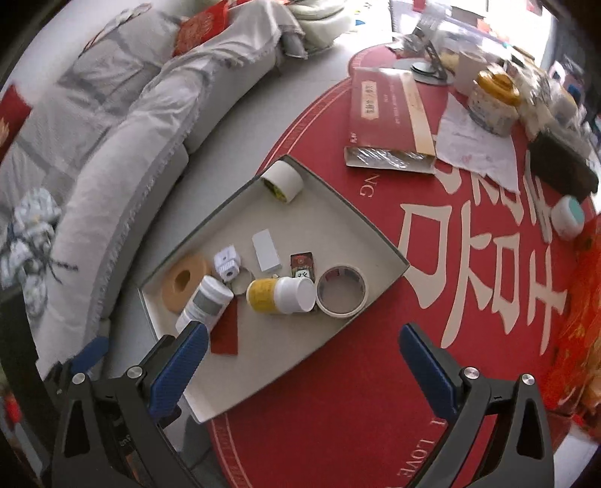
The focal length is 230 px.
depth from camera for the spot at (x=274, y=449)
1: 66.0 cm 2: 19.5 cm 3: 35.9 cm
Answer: 2
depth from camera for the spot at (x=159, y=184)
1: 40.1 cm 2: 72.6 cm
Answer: 2
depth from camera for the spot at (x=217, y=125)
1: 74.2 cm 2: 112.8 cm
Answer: 2
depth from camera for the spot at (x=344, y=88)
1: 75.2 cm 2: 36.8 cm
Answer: 2
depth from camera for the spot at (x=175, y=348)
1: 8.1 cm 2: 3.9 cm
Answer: 1
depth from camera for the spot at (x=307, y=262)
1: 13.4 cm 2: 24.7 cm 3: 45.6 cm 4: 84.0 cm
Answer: 2
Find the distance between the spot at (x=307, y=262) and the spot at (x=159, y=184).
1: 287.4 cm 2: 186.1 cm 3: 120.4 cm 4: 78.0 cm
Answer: 4
